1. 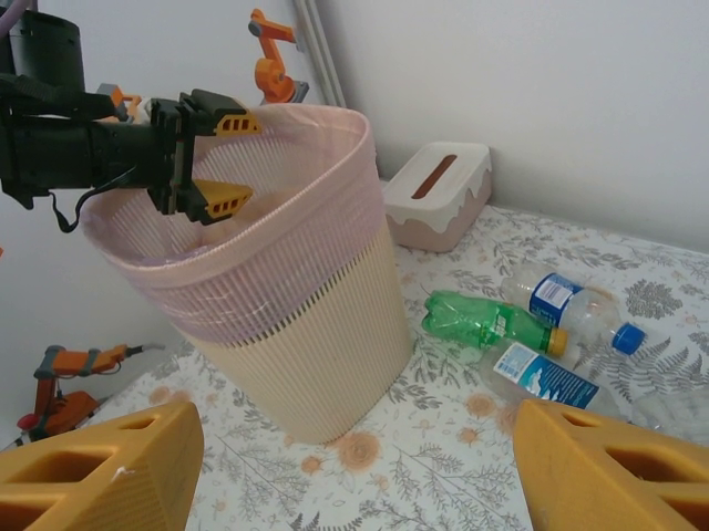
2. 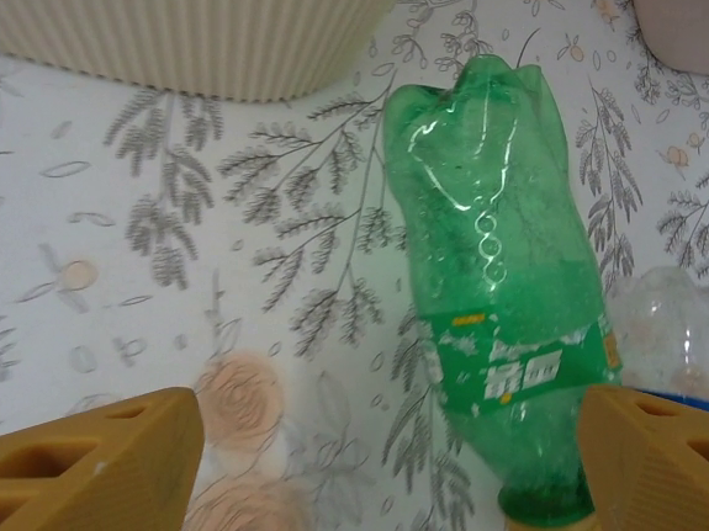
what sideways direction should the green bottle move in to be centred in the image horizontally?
Left.
